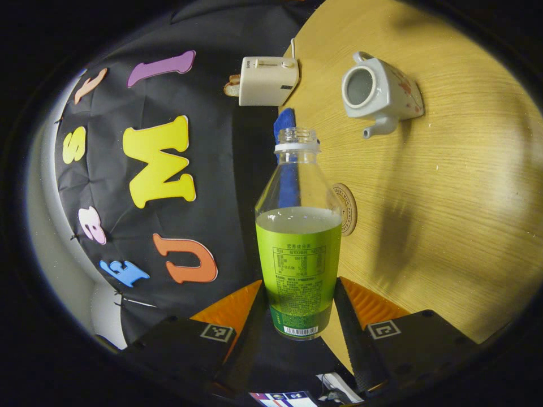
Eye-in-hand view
| distance between pixel (x=255, y=76) and pixel (x=378, y=308) (m) | 0.505 |
| pixel (x=194, y=139)–pixel (x=279, y=220) distance (m) | 0.585 |
| estimated depth of pixel (x=279, y=220) (m) | 0.097 |
| which farther pixel (x=194, y=139) vs pixel (x=255, y=76) | pixel (x=194, y=139) |
| camera depth of pixel (x=236, y=335) (m) | 0.064 |
| depth reading for pixel (x=288, y=216) (m) | 0.096 |
| camera-to-pixel (x=253, y=190) distance (m) | 0.635 |
| pixel (x=378, y=308) depth (from camera) (m) | 0.074 |
